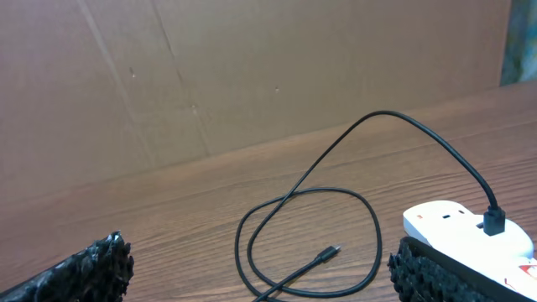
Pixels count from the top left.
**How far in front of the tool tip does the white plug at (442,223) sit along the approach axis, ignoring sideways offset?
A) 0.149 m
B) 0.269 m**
A

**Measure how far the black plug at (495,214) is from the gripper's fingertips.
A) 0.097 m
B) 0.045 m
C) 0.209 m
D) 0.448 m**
C

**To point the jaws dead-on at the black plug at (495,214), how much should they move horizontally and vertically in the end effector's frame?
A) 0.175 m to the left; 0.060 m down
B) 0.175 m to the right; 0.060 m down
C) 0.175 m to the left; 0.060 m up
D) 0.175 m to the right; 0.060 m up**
B

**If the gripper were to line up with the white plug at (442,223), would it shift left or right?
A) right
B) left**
A

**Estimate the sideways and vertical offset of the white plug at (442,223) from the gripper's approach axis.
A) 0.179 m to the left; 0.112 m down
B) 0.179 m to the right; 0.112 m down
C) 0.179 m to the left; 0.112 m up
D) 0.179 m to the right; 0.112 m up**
B

